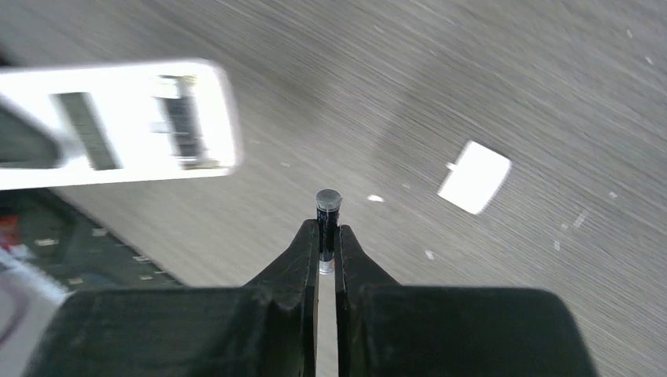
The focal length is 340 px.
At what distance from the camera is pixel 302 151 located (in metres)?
0.289

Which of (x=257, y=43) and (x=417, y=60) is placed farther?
(x=257, y=43)

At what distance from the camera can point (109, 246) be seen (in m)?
0.364

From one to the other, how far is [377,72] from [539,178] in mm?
144

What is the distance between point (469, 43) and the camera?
0.790 ft

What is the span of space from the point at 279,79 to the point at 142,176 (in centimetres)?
15.5

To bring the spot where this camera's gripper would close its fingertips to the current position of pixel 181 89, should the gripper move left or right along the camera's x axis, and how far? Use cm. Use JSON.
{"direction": "left", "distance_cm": 6.0}

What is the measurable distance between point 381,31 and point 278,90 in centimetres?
9.4

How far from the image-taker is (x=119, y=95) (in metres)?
0.137

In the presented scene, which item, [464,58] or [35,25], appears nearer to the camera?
[464,58]

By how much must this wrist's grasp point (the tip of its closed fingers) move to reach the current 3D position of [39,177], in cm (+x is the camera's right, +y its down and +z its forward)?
(-13.1, -2.3, 0.3)

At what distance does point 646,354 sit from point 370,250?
0.226 m

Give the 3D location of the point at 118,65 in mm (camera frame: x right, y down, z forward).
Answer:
(-85, -49, 132)

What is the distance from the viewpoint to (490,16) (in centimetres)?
23.4

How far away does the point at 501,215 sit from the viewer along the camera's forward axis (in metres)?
0.263

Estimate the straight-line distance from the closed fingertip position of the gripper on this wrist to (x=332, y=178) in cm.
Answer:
14.1

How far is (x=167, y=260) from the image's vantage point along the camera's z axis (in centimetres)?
35.0

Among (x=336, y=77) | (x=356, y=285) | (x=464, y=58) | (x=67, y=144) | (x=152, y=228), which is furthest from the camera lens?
(x=152, y=228)

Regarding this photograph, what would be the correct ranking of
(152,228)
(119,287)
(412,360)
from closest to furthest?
(412,360), (152,228), (119,287)

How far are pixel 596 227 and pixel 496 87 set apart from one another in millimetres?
128

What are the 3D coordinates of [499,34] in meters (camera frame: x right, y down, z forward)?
(0.115, -0.109, 0.235)

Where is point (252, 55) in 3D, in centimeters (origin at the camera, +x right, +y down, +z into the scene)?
(-6.9, -11.1, 28.0)

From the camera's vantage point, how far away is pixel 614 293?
0.257m

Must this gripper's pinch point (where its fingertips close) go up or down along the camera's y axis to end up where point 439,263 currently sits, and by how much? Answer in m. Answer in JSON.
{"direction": "down", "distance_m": 0.045}

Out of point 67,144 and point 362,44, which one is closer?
point 67,144

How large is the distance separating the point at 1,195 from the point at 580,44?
1.829 ft

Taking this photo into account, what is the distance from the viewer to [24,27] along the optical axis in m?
0.326
